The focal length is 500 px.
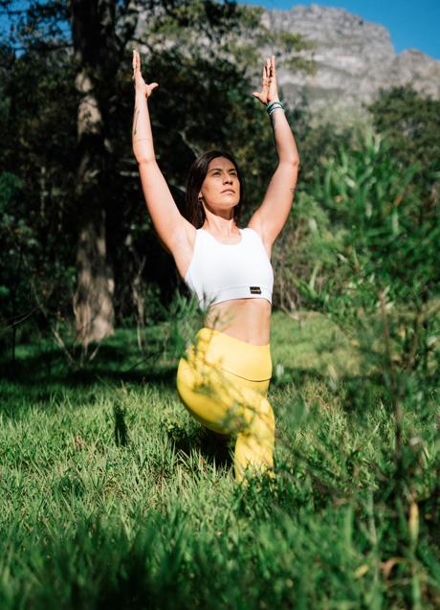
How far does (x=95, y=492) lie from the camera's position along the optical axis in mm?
2264

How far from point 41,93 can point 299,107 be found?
3438 centimetres

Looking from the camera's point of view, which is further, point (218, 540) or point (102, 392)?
point (102, 392)

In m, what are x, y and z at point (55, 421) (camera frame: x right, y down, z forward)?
(-1.14, 0.81, 3.43)

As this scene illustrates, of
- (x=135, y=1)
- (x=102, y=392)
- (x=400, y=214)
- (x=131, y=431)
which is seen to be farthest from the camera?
(x=135, y=1)

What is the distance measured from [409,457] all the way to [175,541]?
0.76 meters

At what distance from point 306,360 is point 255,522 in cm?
498

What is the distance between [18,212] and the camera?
41.1ft

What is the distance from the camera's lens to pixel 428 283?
4.40 feet

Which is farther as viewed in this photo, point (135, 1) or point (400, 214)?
point (135, 1)

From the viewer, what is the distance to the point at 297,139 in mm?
29594

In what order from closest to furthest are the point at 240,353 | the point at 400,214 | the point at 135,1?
the point at 400,214 → the point at 240,353 → the point at 135,1

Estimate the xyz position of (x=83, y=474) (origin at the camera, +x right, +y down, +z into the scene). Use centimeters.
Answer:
(-66, 82, 240)

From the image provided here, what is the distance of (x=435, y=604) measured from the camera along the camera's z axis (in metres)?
1.25

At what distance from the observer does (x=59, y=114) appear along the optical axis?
10820 millimetres

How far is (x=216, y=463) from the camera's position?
2.61 meters

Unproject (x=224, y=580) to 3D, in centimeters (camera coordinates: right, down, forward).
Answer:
(1, 72, 129)

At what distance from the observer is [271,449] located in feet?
6.54

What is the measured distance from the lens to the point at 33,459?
2797 millimetres

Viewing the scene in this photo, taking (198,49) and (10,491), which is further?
(198,49)

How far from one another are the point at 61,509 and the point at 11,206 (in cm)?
1097

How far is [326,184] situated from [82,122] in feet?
30.2

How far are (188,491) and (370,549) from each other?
88 centimetres
